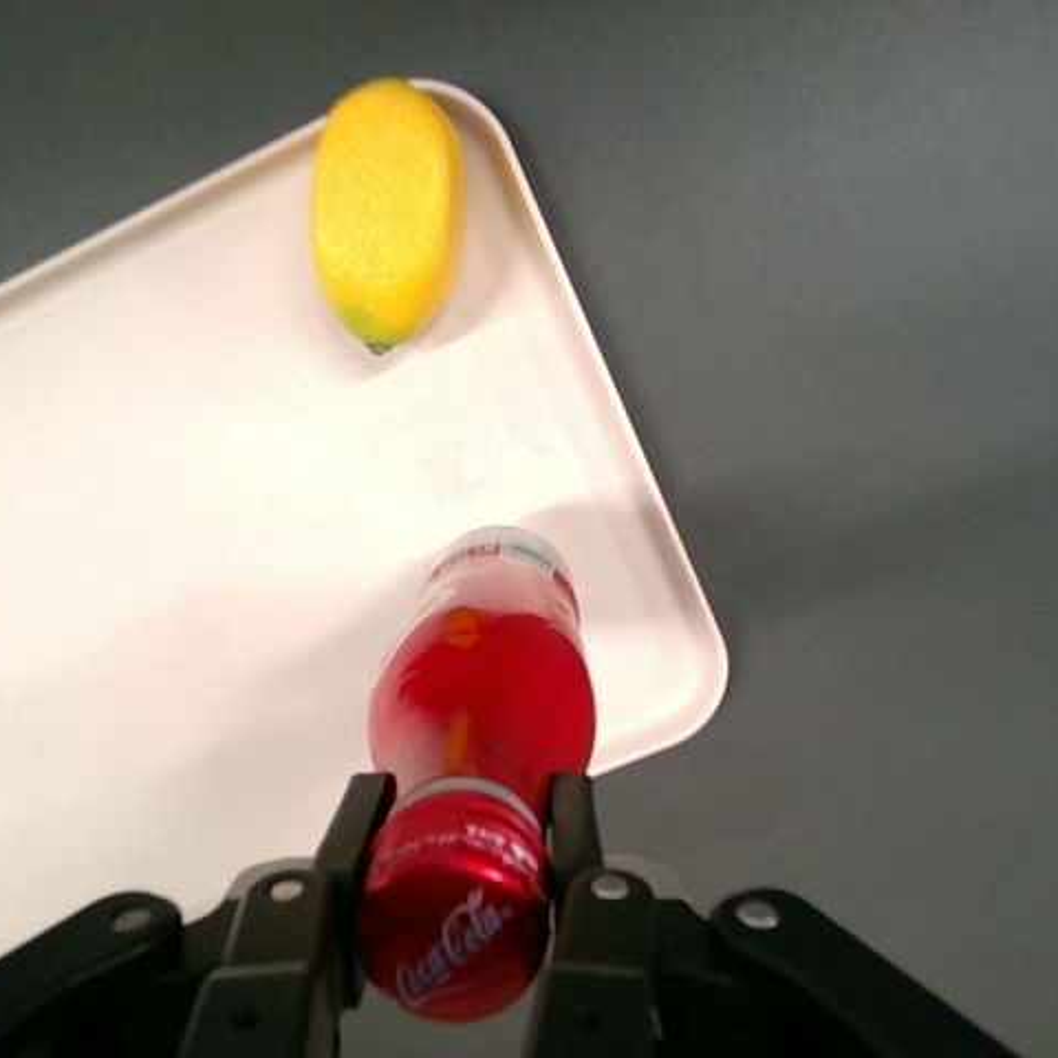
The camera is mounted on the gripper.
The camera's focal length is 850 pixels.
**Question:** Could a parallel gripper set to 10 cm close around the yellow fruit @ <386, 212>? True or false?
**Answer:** true

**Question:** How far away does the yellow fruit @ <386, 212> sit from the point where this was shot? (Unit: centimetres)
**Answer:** 26.8 cm from the camera.

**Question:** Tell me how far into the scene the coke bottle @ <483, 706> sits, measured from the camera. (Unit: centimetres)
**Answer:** Around 15.9 cm.

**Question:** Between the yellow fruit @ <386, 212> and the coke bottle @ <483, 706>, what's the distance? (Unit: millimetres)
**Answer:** That's roughly 176 mm.

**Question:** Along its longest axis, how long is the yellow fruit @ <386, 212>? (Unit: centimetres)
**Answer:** That's around 8.5 cm.

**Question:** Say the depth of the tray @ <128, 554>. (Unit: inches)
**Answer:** The tray @ <128, 554> sits about 13.2 in away.

